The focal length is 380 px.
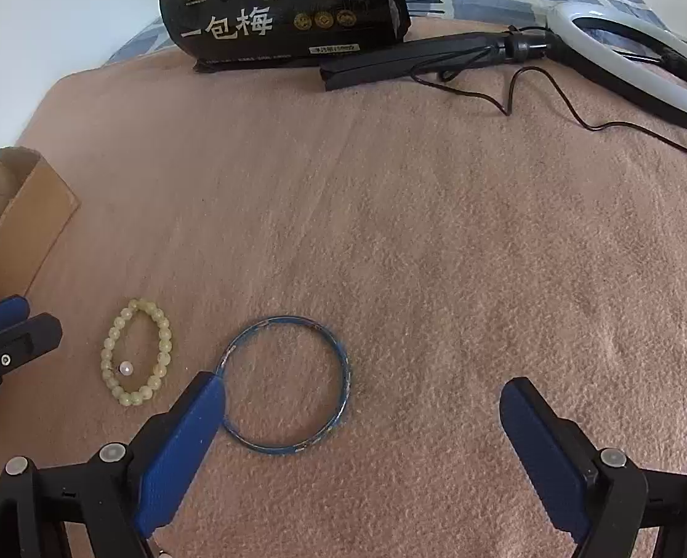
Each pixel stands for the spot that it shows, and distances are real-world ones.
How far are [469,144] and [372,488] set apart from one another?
0.215 metres

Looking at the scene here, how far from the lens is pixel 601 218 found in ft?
0.629

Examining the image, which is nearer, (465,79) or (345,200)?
(345,200)

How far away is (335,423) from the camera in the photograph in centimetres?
16.4

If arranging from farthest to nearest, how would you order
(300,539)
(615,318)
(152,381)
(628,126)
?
(628,126)
(152,381)
(615,318)
(300,539)

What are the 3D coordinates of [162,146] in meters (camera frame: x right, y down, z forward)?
(-0.161, -0.116, 0.294)

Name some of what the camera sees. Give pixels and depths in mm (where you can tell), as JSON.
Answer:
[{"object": "single pearl", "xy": [126, 368], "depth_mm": 191}, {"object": "ring light", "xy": [646, 58]}]

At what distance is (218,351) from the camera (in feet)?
0.629

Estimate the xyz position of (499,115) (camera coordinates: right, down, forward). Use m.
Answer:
(0.115, -0.121, 0.247)

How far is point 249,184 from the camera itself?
24.8 centimetres

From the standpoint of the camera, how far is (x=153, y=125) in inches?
12.50

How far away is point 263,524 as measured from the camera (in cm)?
14.5

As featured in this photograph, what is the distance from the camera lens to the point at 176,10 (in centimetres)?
28.3

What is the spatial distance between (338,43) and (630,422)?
0.345 meters

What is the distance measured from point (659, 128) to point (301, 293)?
0.321 meters

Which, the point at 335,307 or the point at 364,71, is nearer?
the point at 335,307

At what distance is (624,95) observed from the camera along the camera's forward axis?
0.781 feet

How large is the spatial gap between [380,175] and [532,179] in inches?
3.89
